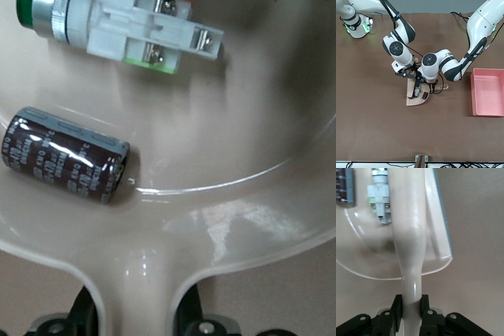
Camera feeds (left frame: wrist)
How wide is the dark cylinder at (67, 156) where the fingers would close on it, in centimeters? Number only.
3.1

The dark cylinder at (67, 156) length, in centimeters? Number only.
5.8

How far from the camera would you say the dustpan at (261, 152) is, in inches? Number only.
7.7

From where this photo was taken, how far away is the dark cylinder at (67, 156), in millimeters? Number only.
183

